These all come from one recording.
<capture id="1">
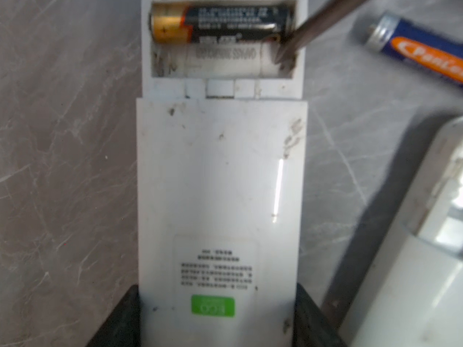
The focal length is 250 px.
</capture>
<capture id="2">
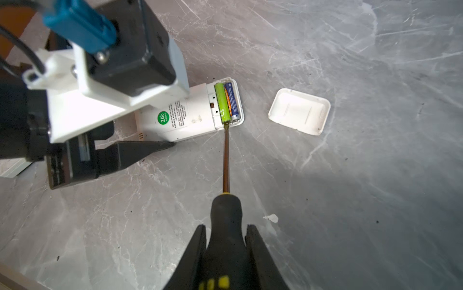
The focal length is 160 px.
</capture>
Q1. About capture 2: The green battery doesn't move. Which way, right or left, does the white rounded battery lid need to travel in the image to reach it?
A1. left

